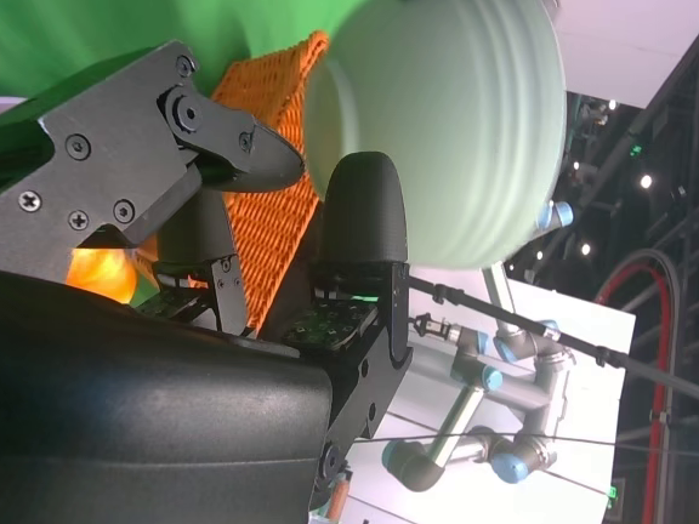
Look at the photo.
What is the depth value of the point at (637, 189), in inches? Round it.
Approximately 179 inches.
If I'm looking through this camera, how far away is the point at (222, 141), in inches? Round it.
5 inches from the camera.
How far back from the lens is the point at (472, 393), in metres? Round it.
I'd say 1.51 metres.
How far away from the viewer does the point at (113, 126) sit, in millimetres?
96 millimetres, roughly.
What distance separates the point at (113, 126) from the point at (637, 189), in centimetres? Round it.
The distance is about 534 centimetres.
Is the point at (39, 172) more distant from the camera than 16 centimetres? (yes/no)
no
